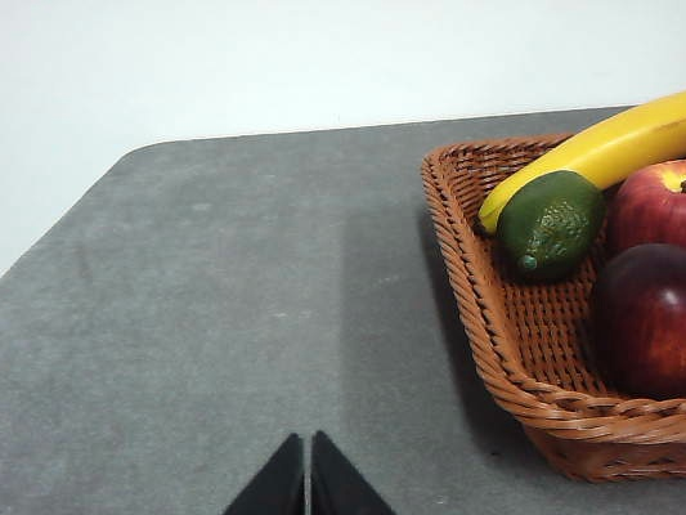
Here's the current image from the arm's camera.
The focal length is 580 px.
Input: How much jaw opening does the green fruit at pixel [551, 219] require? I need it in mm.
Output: 53 mm
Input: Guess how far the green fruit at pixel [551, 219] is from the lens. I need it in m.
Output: 0.33 m
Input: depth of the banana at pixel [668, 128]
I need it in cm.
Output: 37 cm
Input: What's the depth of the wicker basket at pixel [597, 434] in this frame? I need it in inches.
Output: 8 in
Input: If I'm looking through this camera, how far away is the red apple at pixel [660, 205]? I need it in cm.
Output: 30 cm
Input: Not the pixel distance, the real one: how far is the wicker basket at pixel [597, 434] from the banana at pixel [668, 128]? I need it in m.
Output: 0.26 m
